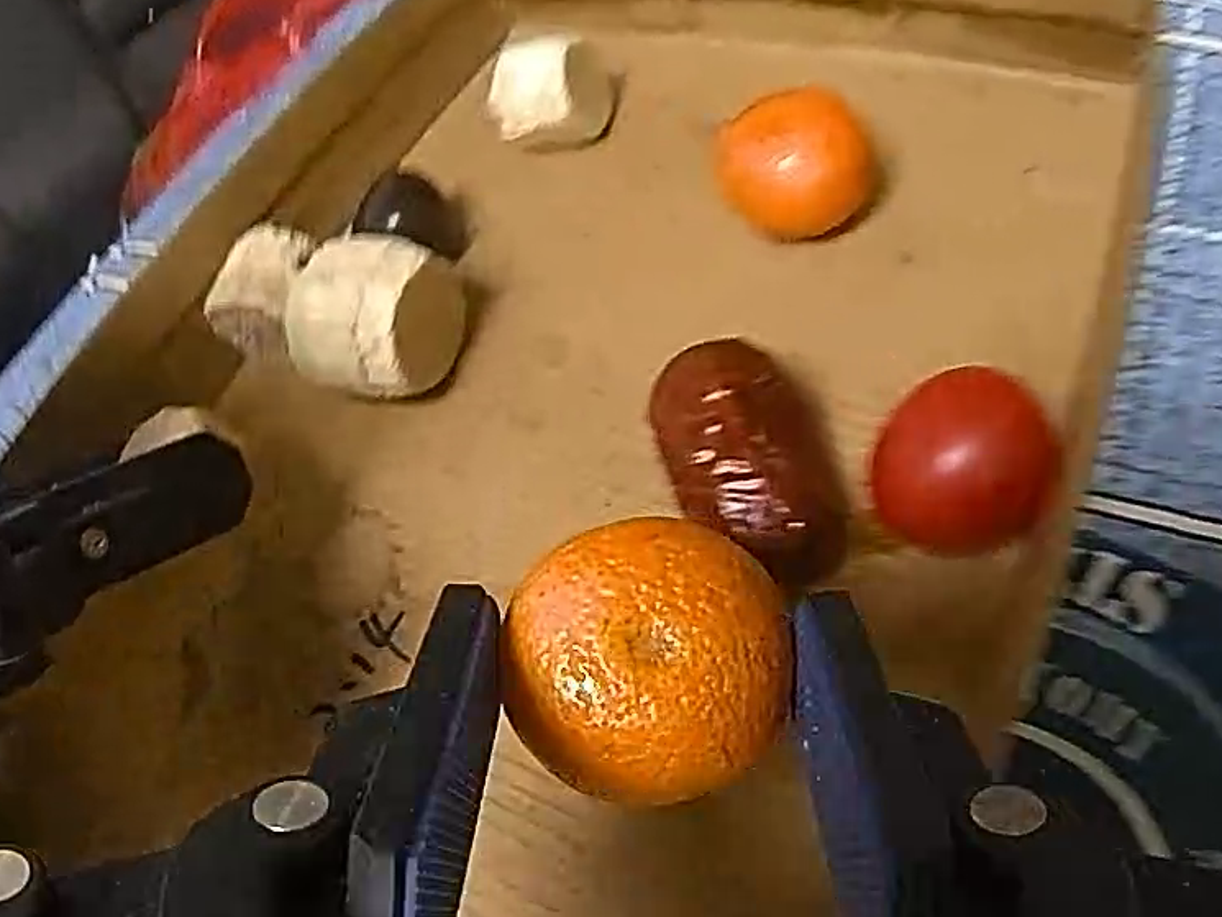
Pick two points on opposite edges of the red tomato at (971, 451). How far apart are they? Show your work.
Actual size ~ 3.1 cm
Endpoints: (924, 547), (1009, 375)
Apparent size = sqrt((1009 - 924)**2 + (547 - 375)**2) = 192 px
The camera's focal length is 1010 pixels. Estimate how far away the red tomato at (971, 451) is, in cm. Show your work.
Depth = focal length * actual size / apparent size = 1010 * 3.1 / 192 = 16.3 cm
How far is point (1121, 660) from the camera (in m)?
0.146
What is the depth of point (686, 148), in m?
0.250
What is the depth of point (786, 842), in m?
0.142
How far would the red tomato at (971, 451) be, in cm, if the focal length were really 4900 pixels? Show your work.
Depth = focal length * actual size / apparent size = 4900 * 3.1 / 192 = 79.1 cm
